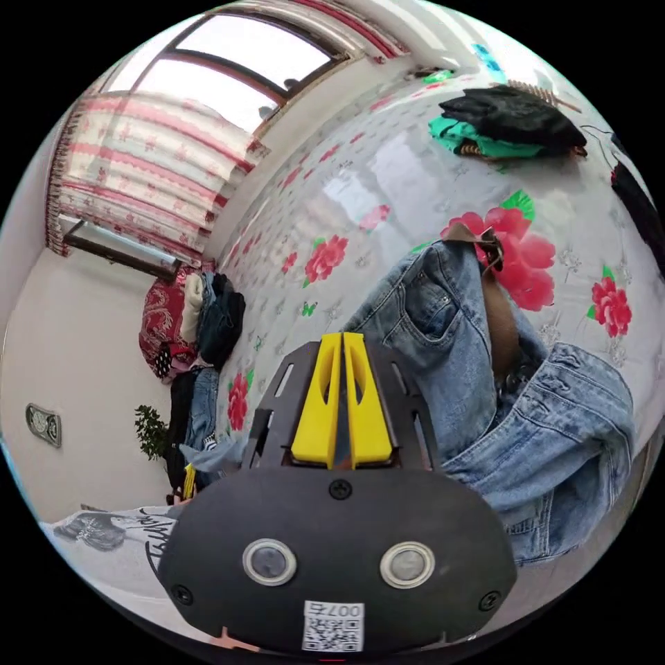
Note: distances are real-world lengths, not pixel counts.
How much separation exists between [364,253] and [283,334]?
12.25 inches

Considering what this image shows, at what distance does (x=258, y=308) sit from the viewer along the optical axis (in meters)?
0.742

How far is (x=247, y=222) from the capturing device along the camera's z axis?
1538 millimetres

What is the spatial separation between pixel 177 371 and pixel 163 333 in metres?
0.377

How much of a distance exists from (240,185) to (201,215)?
0.499 metres

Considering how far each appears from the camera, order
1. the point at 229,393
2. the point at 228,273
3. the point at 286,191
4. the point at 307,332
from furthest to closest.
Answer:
the point at 228,273
the point at 286,191
the point at 229,393
the point at 307,332

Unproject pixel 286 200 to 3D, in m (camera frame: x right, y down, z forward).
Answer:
(-0.290, -0.827, 0.968)

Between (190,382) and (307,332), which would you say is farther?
(190,382)

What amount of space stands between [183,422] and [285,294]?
2.904ft

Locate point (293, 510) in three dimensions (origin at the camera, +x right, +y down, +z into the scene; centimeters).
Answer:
(-1.1, 4.6, 4.0)

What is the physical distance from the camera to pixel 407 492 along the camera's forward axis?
0.042 metres

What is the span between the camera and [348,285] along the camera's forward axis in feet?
1.403

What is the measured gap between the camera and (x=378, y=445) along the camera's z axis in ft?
0.201

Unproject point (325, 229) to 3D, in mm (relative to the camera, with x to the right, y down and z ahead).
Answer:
(-30, -351, 565)

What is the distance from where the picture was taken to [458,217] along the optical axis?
10.91 inches

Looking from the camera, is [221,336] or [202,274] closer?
[221,336]

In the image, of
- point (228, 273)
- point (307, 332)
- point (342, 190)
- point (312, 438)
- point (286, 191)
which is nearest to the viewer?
point (312, 438)

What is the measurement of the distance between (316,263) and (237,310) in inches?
20.00

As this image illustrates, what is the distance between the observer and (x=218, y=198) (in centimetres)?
133.5

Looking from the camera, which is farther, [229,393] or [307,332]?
[229,393]

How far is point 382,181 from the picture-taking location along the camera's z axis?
1.465ft

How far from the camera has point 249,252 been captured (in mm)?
1126

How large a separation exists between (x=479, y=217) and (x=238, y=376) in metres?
0.876
